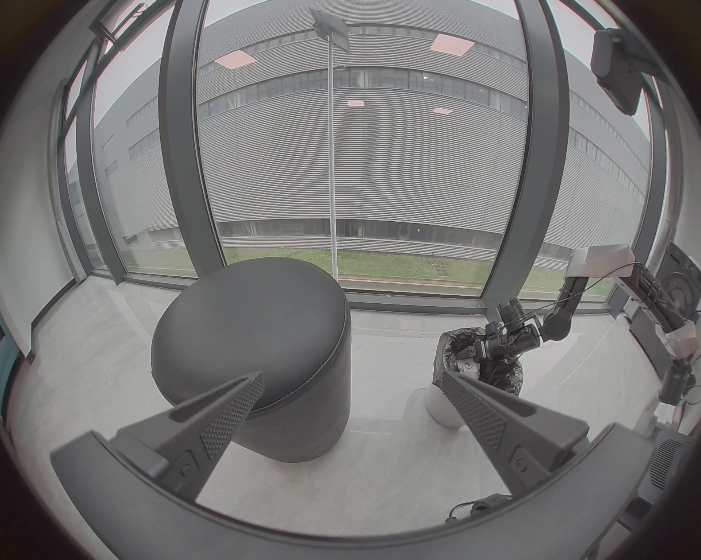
Prompt: Would you say the spot at pixel (341, 426) is behind the spot at pixel (254, 335), depth-wise, from the camera's view? Return a boolean.
Response: true

Prompt: From where this photo was taken, how far away is the spot at pixel (194, 362) in meters?
Response: 0.176 m

Prompt: What's the distance from my viewpoint to the spot at pixel (252, 250) in meters?
Response: 0.820 m

Prompt: I need the actual distance from the spot at pixel (349, 140) to the spot at pixel (194, 362), not the on-screen one. I need it in meters.
Response: 0.694 m

Prompt: What's the range from the camera to the spot at pixel (245, 162) in meters?
Response: 0.586 m

